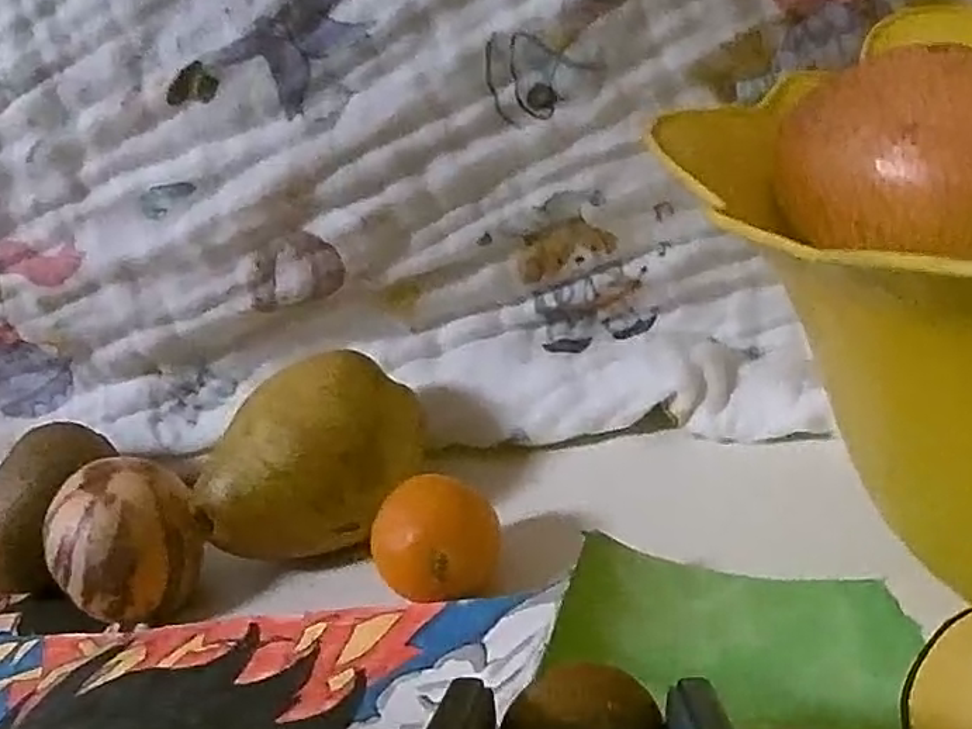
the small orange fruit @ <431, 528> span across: 3 cm
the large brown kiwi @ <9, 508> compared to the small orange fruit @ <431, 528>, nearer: the small orange fruit
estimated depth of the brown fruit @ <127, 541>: 27 cm
